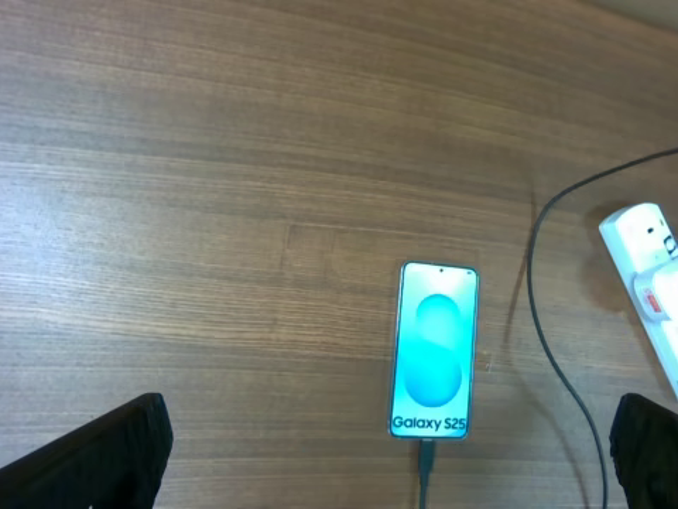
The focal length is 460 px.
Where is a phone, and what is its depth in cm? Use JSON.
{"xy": [438, 290], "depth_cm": 39.8}
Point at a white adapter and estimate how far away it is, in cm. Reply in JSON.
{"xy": [667, 291], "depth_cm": 40.7}
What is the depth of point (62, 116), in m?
0.345
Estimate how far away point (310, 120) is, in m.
0.396
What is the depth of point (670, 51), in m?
0.518
